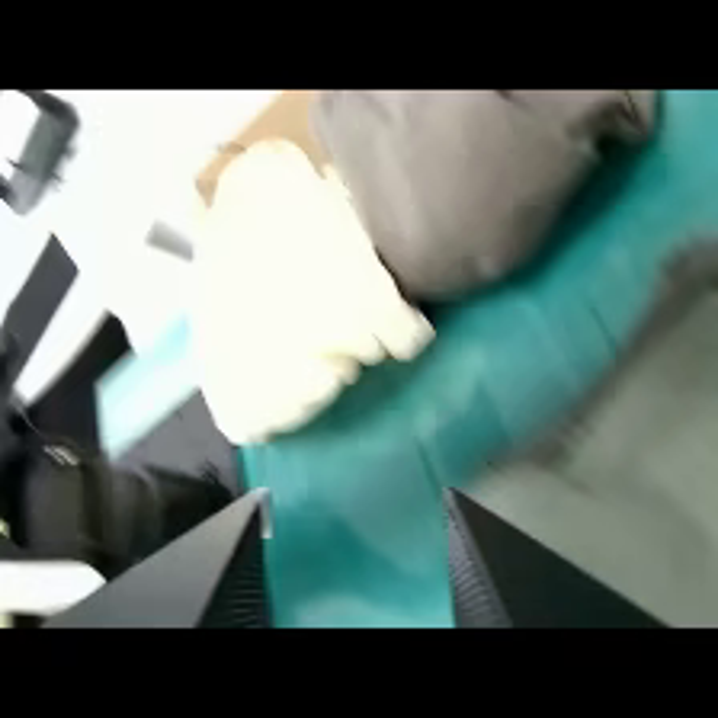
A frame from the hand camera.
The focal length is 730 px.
### How much farther away does the spot at (597, 264) sit than the spot at (229, 540)?
Depth difference is 232 mm.

### How far back from the lens is the spot at (508, 572)?
That's 130 mm.

### What distance is the spot at (158, 572) from the camera at?
It's 120 mm away.

